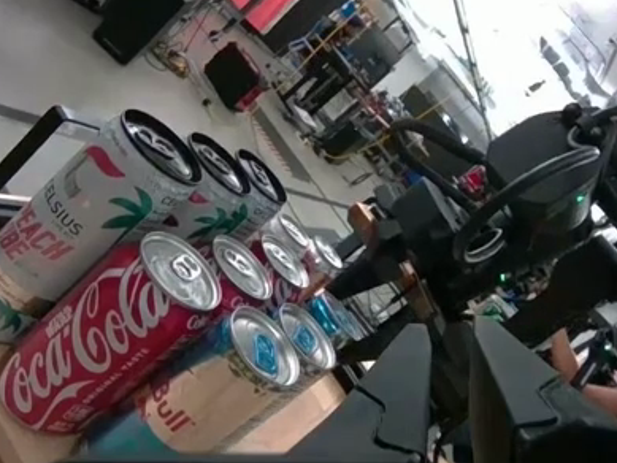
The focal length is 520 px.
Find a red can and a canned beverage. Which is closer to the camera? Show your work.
Red can: at (289, 273), depth ≈ 41.1 cm
Canned beverage: at (127, 178), depth ≈ 26.6 cm
Depths: 26.6 < 41.1
Closer to the camera: canned beverage
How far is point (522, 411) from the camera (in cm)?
7.3
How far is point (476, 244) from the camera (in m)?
0.37
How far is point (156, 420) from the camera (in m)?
0.28
